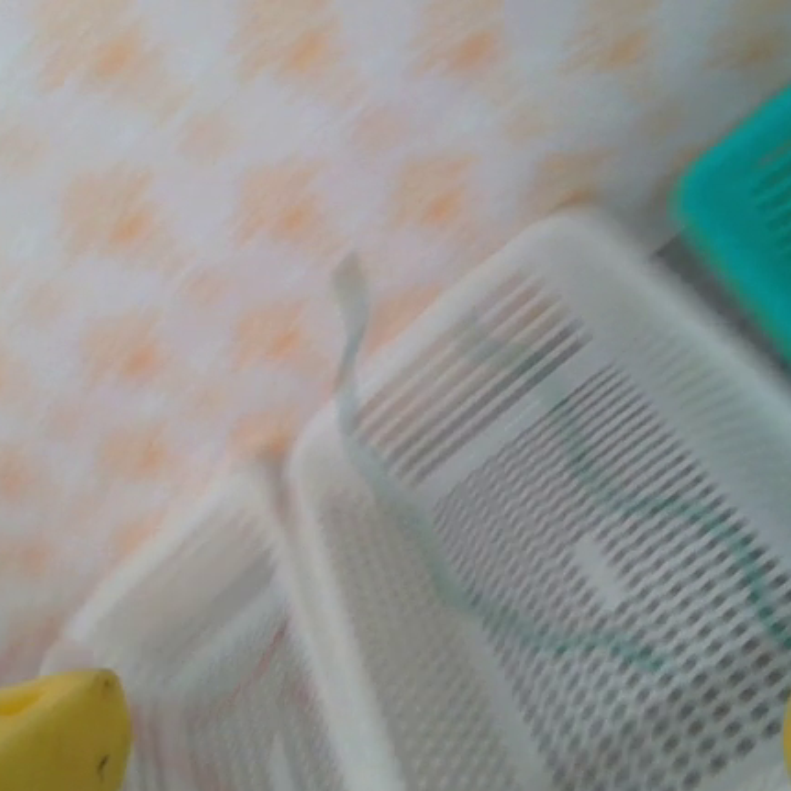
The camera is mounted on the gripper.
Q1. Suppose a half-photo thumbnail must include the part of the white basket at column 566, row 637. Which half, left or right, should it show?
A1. right

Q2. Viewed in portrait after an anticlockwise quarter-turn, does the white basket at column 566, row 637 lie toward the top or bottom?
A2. top

